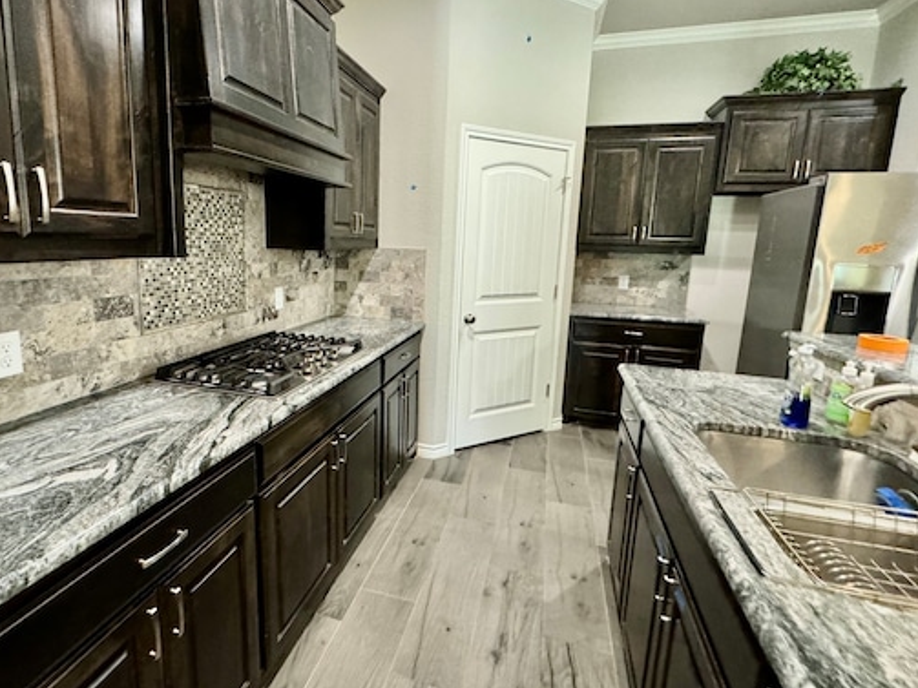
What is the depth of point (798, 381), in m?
1.509
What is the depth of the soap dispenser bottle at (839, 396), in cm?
153.2
